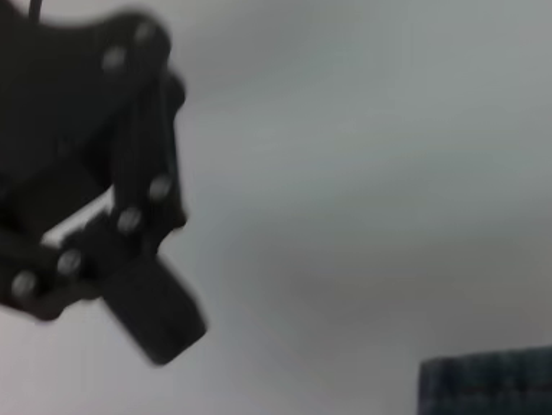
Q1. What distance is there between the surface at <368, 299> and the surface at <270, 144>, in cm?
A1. Approx. 8.9 centimeters

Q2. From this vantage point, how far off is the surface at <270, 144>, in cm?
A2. Approx. 39.6 centimeters

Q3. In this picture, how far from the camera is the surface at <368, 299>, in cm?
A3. Approx. 35.0 centimeters

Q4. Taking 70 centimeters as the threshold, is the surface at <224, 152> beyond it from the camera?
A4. No

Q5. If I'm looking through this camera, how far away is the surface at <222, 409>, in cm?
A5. Approx. 35.2 centimeters

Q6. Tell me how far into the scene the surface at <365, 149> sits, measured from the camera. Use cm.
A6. Approx. 37.9 centimeters

